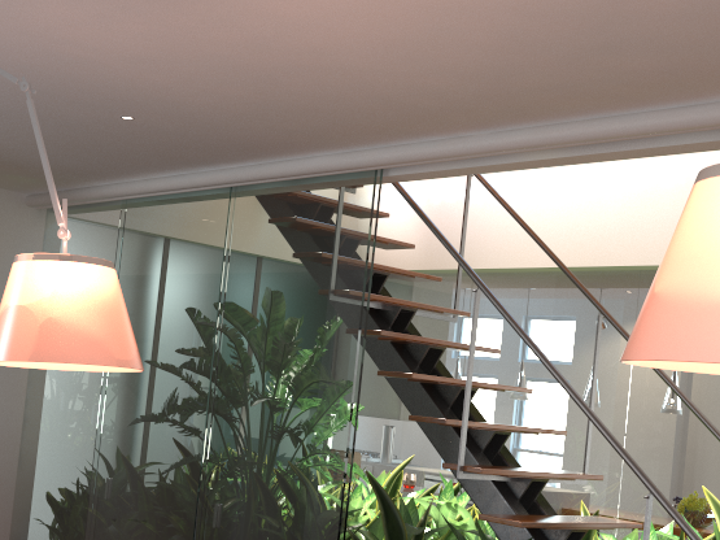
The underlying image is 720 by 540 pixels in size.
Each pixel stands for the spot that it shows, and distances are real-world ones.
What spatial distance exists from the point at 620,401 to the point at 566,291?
75 cm

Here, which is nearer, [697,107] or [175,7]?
[175,7]

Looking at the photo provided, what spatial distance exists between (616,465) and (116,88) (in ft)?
12.4

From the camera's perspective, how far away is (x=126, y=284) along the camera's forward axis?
5701 millimetres

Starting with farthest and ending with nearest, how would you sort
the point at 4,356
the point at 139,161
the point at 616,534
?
the point at 616,534 → the point at 139,161 → the point at 4,356

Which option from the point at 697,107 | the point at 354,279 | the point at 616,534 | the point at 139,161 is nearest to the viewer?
the point at 697,107

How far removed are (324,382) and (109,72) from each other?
5.02ft

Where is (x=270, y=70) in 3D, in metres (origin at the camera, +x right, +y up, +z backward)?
(-0.27, 0.60, -3.51)

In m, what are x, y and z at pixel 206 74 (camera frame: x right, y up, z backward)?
(-0.48, 0.61, -3.62)

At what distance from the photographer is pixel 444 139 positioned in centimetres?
416

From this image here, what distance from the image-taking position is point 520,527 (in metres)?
4.07

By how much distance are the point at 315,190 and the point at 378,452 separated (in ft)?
11.0

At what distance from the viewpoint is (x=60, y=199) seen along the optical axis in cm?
611

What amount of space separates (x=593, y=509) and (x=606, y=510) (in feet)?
0.28

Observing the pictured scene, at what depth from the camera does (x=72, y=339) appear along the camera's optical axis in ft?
7.80

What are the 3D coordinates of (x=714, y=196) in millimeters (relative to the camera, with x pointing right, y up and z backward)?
(404, 82, -1358)

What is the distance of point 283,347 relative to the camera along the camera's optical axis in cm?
476

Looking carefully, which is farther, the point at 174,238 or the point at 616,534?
the point at 616,534

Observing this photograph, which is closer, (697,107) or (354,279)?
(697,107)

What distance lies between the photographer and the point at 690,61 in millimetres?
3091

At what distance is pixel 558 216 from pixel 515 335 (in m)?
0.78

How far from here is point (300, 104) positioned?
3.88m

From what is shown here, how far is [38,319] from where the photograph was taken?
238 cm
